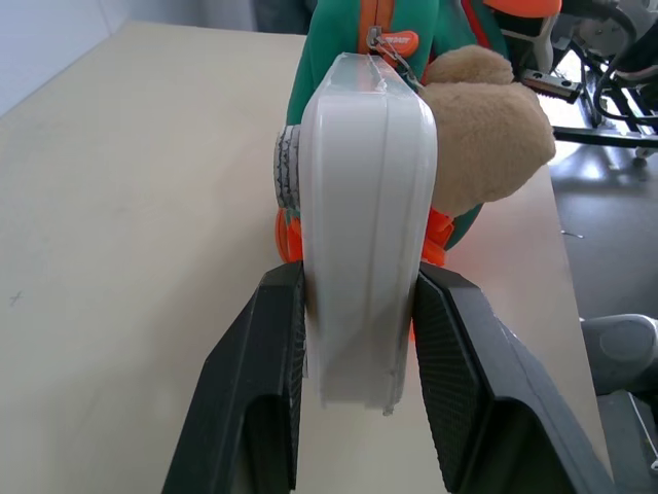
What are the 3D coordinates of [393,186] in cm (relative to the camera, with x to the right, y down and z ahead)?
(1.2, -1.2, 7.5)

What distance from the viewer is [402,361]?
0.317 feet

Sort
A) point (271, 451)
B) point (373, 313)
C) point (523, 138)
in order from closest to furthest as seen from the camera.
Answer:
point (271, 451)
point (373, 313)
point (523, 138)

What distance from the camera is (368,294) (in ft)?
0.28

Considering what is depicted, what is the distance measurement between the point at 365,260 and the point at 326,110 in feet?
0.10

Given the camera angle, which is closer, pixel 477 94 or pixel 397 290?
pixel 397 290

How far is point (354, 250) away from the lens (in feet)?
0.26

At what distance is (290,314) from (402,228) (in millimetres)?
27

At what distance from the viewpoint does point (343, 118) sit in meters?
0.07

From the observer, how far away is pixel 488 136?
0.558 ft

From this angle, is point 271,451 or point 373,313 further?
point 373,313

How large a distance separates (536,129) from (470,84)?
35 mm

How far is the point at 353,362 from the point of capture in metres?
0.10

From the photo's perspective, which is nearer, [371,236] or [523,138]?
[371,236]

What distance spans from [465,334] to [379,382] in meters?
0.04

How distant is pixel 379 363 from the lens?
0.10 m

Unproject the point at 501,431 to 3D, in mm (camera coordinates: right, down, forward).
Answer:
(25, 27, 59)

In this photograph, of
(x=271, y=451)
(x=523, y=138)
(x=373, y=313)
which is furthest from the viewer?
(x=523, y=138)

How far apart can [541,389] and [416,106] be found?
0.05m

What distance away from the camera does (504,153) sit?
172 mm

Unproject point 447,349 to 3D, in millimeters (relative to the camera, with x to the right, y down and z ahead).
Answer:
(20, 17, 69)

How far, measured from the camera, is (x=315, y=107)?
78mm

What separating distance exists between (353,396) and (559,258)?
339 millimetres
